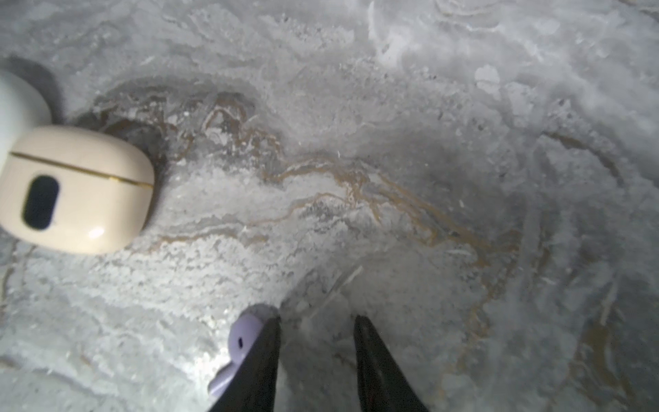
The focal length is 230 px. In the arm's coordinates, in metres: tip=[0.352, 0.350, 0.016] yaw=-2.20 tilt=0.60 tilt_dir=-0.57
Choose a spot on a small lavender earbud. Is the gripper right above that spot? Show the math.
Small lavender earbud: at (242, 341)
Spot straight below the gripper: (315, 326)
Offset right in the picture: about -0.028 m
Offset up in the picture: about -0.003 m
Picture right, in the arm's axes = (cos(yaw), sin(yaw)) = (cos(-2.20), sin(-2.20)) = (-0.589, -0.808)
Picture up, in the arm's axes = (-sin(yaw), cos(yaw)) = (0.808, -0.589)
Move = offset right * picture right + offset up * picture up = -0.028 * (-0.589, -0.808) + (-0.003) * (0.808, -0.589) = (0.014, 0.024) m
Goal = tip + move = (0.352, 0.350) + (0.014, 0.024) = (0.366, 0.374) m
Length of the move = sqrt(0.014^2 + 0.024^2) = 0.028 m
Lined up (within 0.02 m)? 0.028 >= 0.02, so no
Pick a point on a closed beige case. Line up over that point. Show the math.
Closed beige case: at (76, 189)
Spot straight below the gripper: (315, 326)
Offset right in the picture: about -0.085 m
Offset up in the picture: about 0.052 m
Picture right, in the arm's axes = (cos(yaw), sin(yaw)) = (cos(-2.20), sin(-2.20)) = (-0.589, -0.808)
Picture up, in the arm's axes = (-sin(yaw), cos(yaw)) = (0.808, -0.589)
Move = offset right * picture right + offset up * picture up = -0.085 * (-0.589, -0.808) + 0.052 * (0.808, -0.589) = (0.092, 0.038) m
Goal = tip + move = (0.352, 0.350) + (0.092, 0.038) = (0.444, 0.388) m
Length of the move = sqrt(0.092^2 + 0.038^2) = 0.100 m
Lined up before moving (within 0.02 m)? 0.100 >= 0.02, so no
